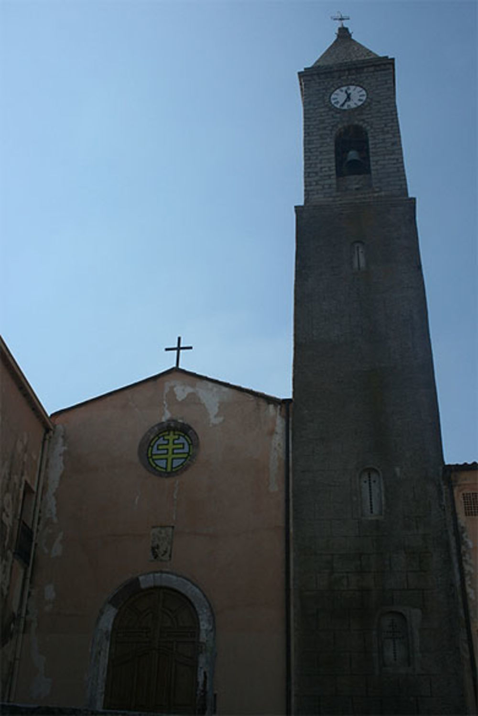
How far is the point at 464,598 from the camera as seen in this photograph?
516 inches

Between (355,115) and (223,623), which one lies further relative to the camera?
(355,115)

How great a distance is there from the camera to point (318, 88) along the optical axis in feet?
68.7

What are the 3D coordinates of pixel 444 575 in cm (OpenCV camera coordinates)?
(349, 369, 1336)

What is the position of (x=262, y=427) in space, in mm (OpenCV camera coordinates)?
(466, 1402, 15773)

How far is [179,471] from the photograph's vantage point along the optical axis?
1565 centimetres

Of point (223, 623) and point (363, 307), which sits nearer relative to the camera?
point (223, 623)

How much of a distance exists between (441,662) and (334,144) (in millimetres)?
12572

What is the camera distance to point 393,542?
13844mm

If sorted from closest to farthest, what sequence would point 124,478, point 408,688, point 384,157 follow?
1. point 408,688
2. point 124,478
3. point 384,157

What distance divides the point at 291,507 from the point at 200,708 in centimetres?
379

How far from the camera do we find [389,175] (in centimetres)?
1861

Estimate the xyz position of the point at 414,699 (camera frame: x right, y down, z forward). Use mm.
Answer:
(2788, 5431, 12492)

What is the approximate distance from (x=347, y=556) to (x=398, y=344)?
15.0 feet

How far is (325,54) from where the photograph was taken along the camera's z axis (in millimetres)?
22203

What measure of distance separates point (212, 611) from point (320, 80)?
14129 millimetres

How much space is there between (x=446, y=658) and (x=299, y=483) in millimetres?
3932

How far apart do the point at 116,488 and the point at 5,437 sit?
2516mm

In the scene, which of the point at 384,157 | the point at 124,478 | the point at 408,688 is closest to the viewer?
the point at 408,688

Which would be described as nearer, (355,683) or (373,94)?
(355,683)

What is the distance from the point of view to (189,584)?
1438 cm

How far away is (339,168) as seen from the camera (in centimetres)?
1958

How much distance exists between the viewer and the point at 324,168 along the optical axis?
19.2m
